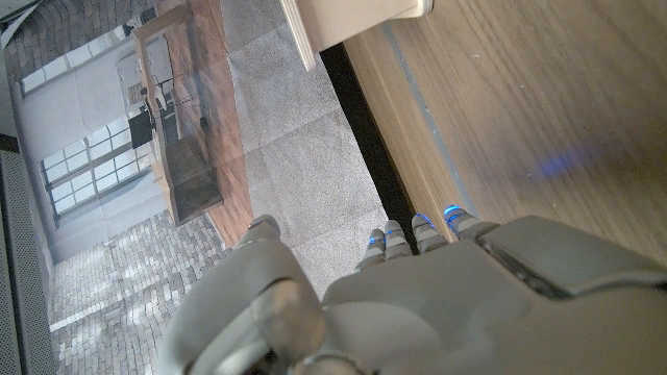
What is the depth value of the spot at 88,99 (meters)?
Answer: 0.596 meters
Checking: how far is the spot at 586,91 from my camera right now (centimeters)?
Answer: 10.2 centimeters
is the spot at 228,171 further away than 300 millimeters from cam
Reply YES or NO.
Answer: YES
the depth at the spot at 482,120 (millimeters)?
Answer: 175 millimeters
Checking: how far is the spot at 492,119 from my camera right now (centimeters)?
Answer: 16.4 centimeters
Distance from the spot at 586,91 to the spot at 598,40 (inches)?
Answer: 0.7 inches
